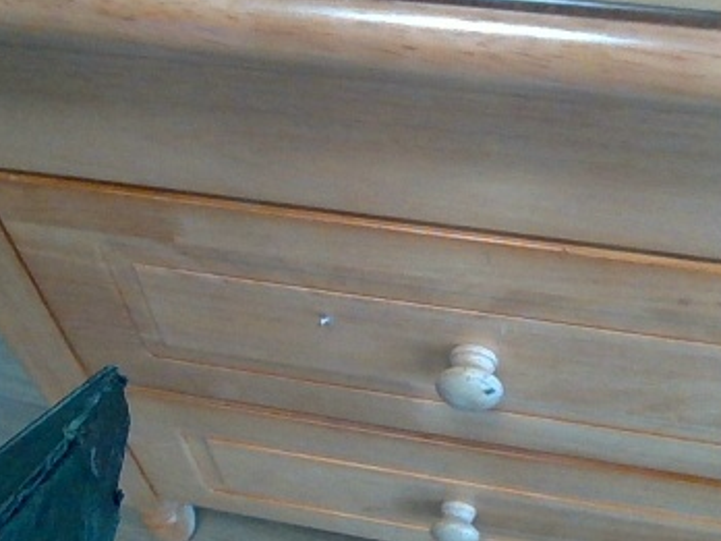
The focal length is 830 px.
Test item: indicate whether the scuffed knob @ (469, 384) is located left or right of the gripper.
right
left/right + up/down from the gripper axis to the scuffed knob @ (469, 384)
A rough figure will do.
2 cm to the right, 14 cm down
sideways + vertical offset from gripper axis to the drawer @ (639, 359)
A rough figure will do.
9 cm to the right, 13 cm down
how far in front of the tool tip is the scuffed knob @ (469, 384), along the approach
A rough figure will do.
15 cm
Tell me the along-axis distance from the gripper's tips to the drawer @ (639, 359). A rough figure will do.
15 cm
